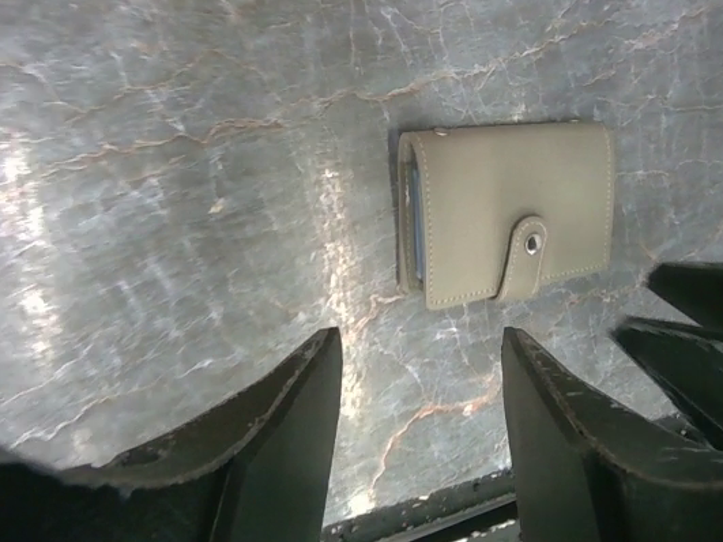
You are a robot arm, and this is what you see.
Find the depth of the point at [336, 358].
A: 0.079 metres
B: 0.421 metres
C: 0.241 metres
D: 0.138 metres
D
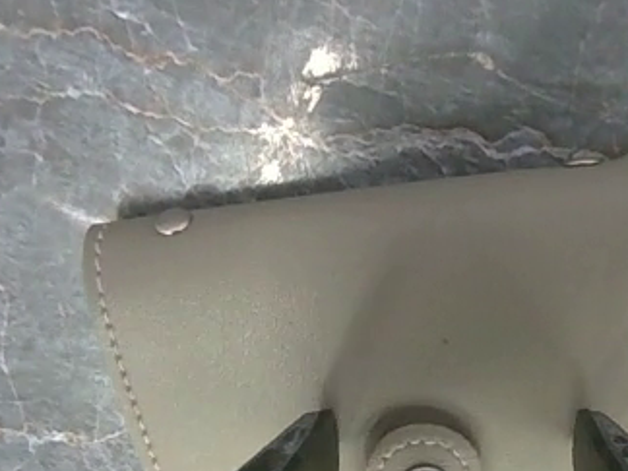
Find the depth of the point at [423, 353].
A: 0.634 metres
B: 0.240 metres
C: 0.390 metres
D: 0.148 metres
D
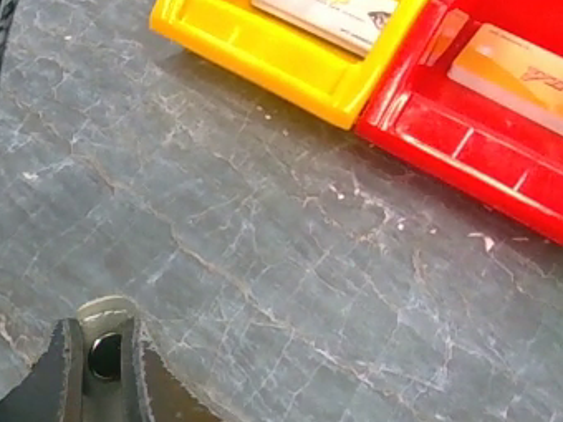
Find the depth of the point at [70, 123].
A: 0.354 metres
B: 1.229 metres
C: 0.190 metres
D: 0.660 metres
A
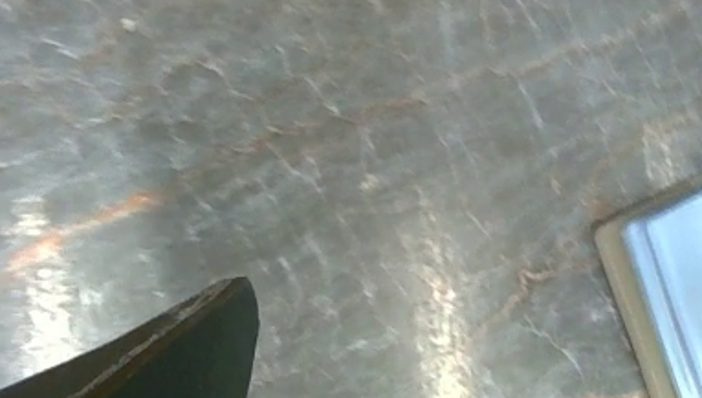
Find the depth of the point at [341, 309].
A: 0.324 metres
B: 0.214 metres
A
